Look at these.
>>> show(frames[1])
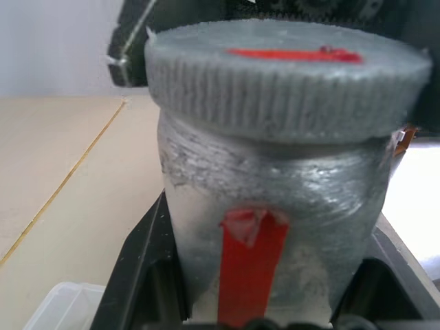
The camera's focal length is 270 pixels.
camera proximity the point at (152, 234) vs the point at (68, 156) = The point at (152, 234).
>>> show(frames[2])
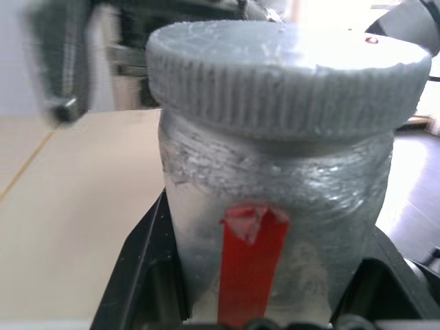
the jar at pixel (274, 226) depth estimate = 56 mm.
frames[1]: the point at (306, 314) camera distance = 61 mm.
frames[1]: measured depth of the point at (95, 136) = 430 mm.
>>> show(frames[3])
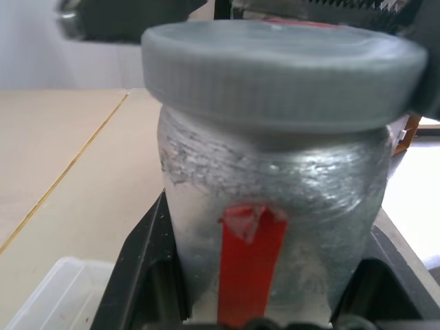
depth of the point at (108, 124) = 443 mm.
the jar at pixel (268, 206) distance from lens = 57 mm.
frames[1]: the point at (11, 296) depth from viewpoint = 209 mm.
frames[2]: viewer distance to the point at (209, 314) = 64 mm.
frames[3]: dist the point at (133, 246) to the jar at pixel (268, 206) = 32 mm.
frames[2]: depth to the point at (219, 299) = 60 mm.
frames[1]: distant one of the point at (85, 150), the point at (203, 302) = The point at (85, 150).
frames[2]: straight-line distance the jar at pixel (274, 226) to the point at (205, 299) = 25 mm.
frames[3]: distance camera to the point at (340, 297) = 64 mm.
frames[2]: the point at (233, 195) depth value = 56 mm.
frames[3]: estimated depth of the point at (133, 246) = 63 mm.
